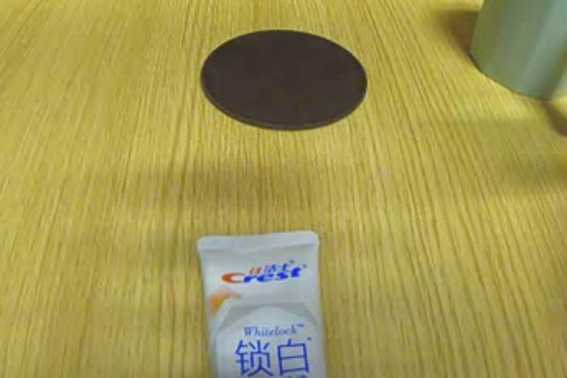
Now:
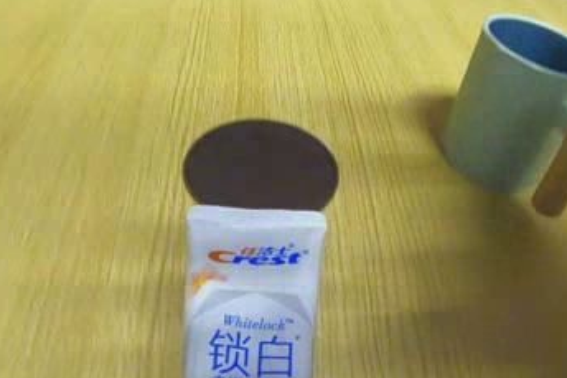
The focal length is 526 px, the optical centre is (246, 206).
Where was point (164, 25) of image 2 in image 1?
out of view
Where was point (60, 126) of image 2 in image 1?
[67, 49]
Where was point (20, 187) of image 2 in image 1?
[26, 108]
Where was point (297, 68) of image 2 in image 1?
out of view
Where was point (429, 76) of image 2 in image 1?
out of view
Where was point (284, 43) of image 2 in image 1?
out of view
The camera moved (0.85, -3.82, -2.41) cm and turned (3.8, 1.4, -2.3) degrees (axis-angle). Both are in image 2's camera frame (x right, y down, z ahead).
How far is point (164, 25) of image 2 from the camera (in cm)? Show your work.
In image 1: out of view, so can't triangulate
Depth by eye ≈ 46.5 cm
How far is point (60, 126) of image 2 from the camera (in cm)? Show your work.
In image 1: (67, 49)
Lens distortion: too large to triangulate
Depth by eye ≈ 35.8 cm
